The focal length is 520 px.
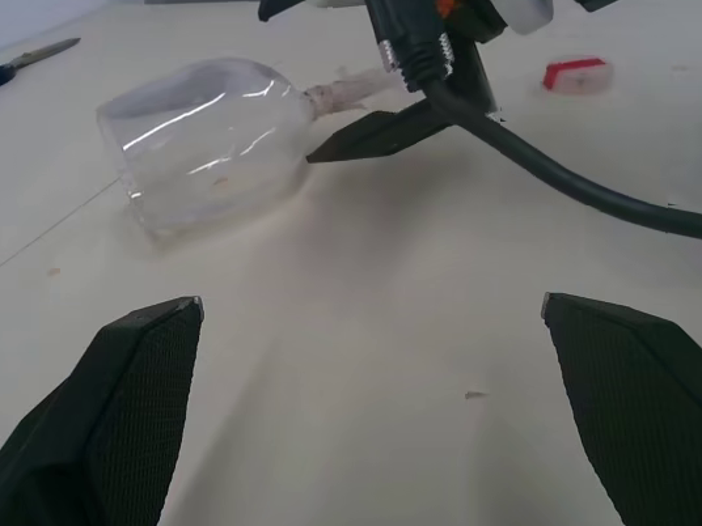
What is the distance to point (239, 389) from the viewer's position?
0.172 m

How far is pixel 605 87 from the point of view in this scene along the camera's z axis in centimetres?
32.2

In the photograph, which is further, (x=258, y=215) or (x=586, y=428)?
(x=258, y=215)

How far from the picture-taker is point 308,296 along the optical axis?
0.673 ft

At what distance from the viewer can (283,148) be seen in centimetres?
24.9

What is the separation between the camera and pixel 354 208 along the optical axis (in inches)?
9.68

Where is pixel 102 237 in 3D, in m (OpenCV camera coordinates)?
(-0.124, -0.013, 0.253)

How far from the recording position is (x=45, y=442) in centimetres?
5.8

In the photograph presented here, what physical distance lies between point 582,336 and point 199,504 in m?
0.110

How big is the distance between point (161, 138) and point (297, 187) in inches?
2.82

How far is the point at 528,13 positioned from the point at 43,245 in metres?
0.239

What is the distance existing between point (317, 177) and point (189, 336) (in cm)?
18.5

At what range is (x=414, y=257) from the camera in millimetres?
216

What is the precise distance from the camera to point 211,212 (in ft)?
0.798

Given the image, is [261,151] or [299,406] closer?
[299,406]

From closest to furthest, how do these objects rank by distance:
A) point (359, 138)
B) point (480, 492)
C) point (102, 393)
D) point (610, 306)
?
1. point (102, 393)
2. point (610, 306)
3. point (480, 492)
4. point (359, 138)

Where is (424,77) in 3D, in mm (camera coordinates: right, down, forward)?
(21, -52, 147)
